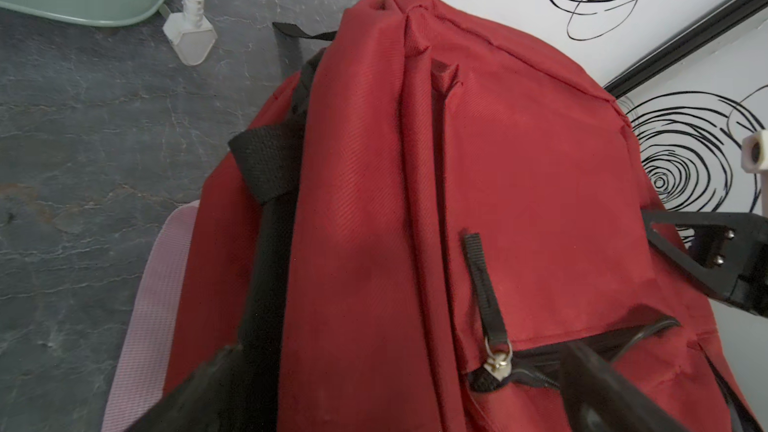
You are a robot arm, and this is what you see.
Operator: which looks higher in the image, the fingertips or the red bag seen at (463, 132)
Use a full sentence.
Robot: In the image, the red bag seen at (463, 132) appears higher than the fingertips.
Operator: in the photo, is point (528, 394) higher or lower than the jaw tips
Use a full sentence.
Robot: In the photo, point (528, 394) appears lower than the jaw tips.
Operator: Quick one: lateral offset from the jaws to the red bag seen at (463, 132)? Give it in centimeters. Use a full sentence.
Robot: Laterally, the red bag seen at (463, 132) lies away from the gripper tips by 3.4 centimeters to the right.
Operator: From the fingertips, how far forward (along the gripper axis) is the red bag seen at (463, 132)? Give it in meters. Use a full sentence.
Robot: To be level with the red bag seen at (463, 132), the gripper must still advance 0.104 meters.
